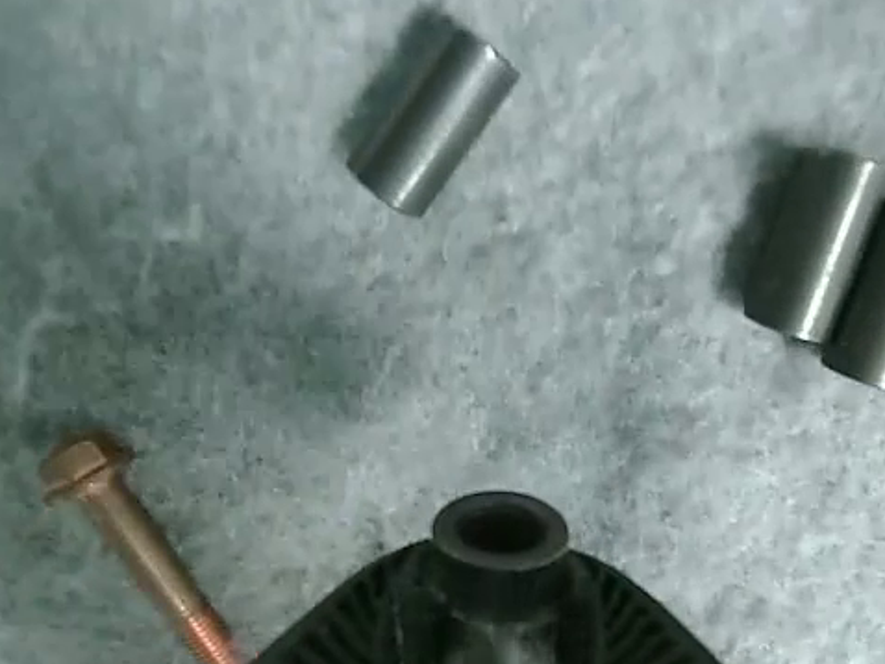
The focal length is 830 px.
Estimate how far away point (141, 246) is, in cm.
17.9
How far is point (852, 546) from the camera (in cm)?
18.3
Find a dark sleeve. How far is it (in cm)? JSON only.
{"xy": [495, 642], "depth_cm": 10.8}
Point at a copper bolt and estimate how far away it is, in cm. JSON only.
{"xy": [136, 548], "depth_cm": 19.2}
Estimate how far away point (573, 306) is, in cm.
17.5
